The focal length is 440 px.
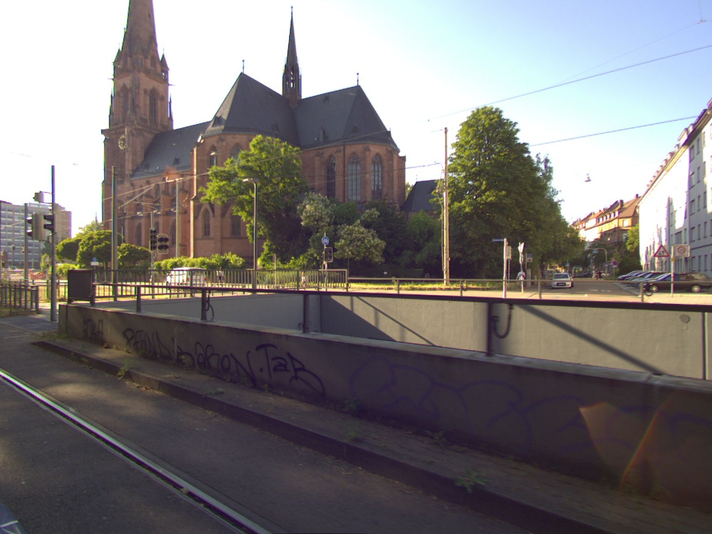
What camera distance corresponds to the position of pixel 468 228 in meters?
39.1

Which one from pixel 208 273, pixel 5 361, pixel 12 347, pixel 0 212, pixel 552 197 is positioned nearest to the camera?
pixel 5 361

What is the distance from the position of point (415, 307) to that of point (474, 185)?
14.2m

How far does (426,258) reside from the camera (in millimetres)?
53102

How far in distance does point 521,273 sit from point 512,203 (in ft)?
19.7

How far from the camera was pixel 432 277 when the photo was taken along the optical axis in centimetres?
4511

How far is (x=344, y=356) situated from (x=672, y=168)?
69767 mm

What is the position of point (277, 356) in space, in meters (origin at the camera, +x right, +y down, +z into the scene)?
(-2.42, 2.66, 13.40)

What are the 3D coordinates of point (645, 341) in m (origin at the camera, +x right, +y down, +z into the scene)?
(5.82, 1.45, 9.41)

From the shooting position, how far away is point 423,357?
12453 mm

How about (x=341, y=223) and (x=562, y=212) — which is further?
(x=562, y=212)

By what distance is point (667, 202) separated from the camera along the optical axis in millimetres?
64534

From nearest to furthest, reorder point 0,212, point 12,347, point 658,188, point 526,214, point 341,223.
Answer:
point 12,347
point 0,212
point 526,214
point 341,223
point 658,188

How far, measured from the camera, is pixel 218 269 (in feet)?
166

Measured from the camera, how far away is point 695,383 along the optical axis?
8902 mm

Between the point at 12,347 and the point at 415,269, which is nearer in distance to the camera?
the point at 12,347

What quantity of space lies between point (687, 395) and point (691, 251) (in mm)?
52506

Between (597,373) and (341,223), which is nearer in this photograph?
(597,373)

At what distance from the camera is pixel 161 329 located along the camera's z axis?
10.4 m

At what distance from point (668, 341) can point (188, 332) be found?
34.8 feet

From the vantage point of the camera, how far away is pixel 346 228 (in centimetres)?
4495

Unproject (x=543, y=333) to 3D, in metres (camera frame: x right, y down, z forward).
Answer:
(4.30, 1.48, 10.58)

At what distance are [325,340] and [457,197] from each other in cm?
3031
